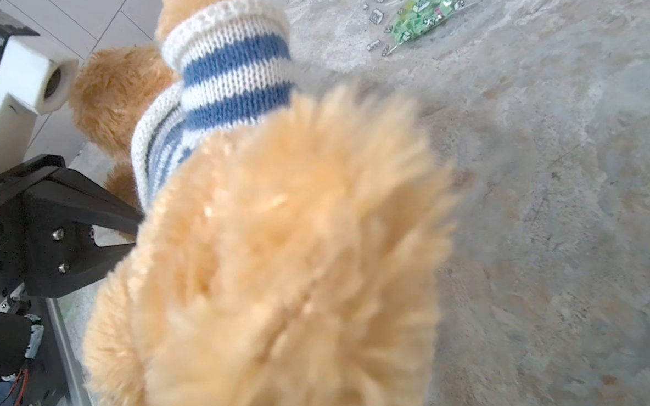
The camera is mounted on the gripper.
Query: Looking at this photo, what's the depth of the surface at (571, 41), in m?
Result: 0.240 meters
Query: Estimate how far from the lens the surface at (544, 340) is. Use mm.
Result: 182 millimeters
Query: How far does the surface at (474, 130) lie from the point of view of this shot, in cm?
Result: 24.6 centimeters
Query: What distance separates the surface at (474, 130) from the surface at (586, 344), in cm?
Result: 12.7 centimeters
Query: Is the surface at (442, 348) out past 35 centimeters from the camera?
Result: no
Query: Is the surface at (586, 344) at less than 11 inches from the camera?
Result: yes
